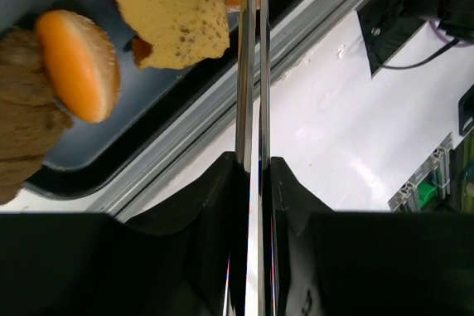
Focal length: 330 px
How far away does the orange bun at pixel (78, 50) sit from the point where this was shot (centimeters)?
21.3

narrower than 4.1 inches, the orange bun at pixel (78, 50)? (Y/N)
Y

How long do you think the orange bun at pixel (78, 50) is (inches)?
3.1

